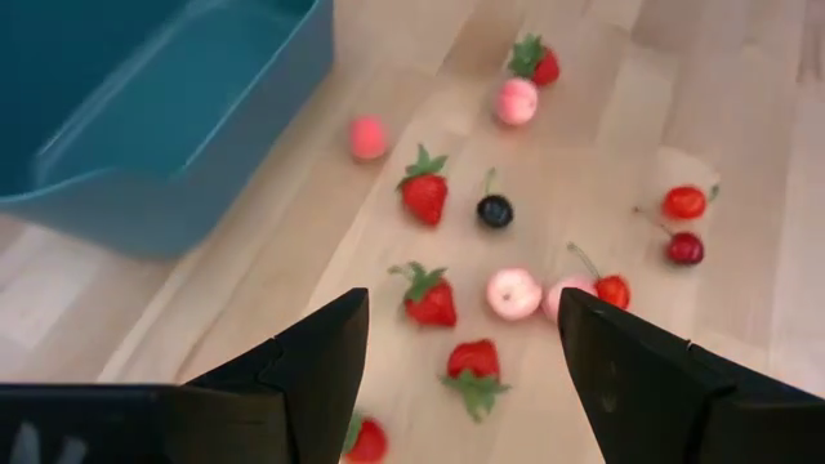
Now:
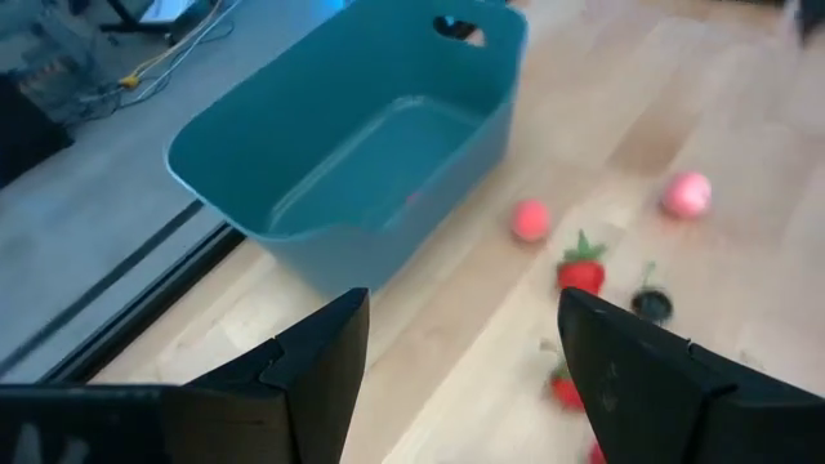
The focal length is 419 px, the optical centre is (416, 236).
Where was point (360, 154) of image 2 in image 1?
[152, 71]
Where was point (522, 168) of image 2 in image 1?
[355, 77]
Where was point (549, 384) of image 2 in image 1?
[403, 306]
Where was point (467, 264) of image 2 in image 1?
[305, 195]
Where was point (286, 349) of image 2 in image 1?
on the gripper
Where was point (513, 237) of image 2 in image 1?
[352, 158]
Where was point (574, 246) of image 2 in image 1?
[415, 162]
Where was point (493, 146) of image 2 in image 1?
[316, 52]
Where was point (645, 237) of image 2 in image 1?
[483, 144]
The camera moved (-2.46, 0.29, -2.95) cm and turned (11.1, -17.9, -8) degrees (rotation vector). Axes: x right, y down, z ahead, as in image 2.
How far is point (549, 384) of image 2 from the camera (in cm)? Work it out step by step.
In image 1: (403, 306)
Lens distortion: small
With the camera's turn undone = (403, 306) rotated by (-11.1, 17.9, 8) degrees = (523, 405)
Shift in x = 523 − 549 = -26 px
Pixels from centre = 523 − 416 = 107 px
Depth = (focal length × move right − pixels from centre × move ahead) / shift = (419 × (-2.46) − 107 × (-2.95)) / (-26) = (-1030.74 − (-315.65)) / (-26) = -715.09 / (-26) = 27.5 cm
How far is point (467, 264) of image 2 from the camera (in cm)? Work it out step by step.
In image 1: (305, 195)
Lens distortion: small
With the camera's turn undone = (305, 195) rotated by (-11.1, 17.9, 8) degrees = (439, 271)
Shift in x = 439 − 467 = -28 px
Pixels from centre = 439 − 416 = 23 px
Depth = (focal length × move right − pixels from centre × move ahead) / shift = (419 × (-2.46) − 23 × (-2.95)) / (-28) = (-1030.74 − (-67.85)) / (-28) = -962.89 / (-28) = 34.4 cm
